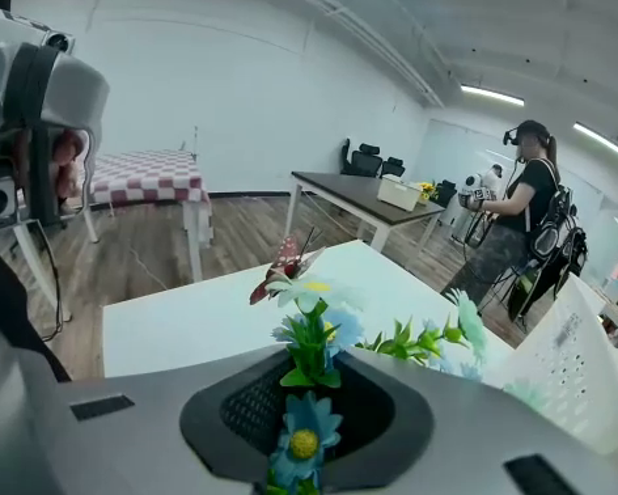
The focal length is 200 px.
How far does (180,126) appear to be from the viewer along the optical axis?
1.847m

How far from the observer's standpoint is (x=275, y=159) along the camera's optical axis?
9.137ft

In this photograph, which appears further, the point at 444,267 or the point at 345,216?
the point at 345,216

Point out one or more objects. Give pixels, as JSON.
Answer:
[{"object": "blue flower", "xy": [304, 438]}, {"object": "basket", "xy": [609, 388]}]

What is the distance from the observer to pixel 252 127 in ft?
7.670

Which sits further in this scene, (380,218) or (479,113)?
(479,113)

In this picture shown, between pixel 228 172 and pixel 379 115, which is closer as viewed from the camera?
pixel 228 172

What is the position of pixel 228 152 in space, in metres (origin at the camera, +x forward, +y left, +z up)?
(2.349, 1.070, 1.249)

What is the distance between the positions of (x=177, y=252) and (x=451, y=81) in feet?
20.418

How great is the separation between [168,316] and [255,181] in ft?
9.279

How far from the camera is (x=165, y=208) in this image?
2031 mm

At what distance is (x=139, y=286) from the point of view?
3.658 feet

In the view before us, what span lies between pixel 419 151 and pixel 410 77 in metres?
2.098

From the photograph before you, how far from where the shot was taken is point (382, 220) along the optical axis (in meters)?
0.913

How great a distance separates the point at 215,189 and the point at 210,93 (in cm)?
121.9

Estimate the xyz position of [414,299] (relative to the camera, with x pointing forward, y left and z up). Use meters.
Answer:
(0.416, -0.244, -0.121)

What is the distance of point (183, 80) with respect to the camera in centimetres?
158.0

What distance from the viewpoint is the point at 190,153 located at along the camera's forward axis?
4.384 feet
